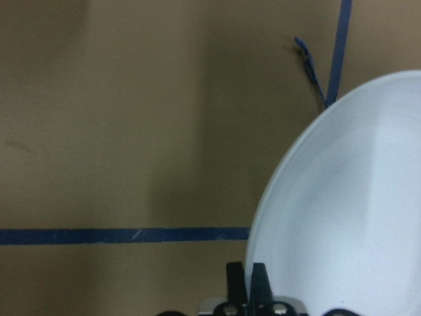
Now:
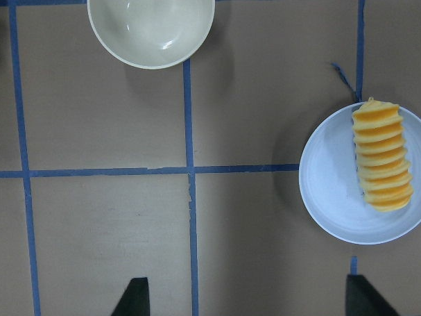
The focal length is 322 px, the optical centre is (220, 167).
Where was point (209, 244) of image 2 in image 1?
out of view
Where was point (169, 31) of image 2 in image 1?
out of view
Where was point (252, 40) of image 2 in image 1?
out of view
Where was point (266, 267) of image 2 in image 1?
out of view
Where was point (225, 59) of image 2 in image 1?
out of view
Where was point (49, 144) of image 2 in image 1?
out of view
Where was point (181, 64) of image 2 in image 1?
out of view
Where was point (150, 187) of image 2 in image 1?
out of view
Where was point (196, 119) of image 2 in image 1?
out of view
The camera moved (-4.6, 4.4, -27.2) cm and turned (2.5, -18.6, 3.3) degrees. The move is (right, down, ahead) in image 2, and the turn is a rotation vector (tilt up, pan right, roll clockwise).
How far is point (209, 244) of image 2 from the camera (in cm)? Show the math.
In image 1: out of view, so can't triangulate
Depth ≈ 47.9 cm
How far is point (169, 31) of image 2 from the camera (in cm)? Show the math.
In image 1: out of view, so can't triangulate
Depth ≈ 43.7 cm
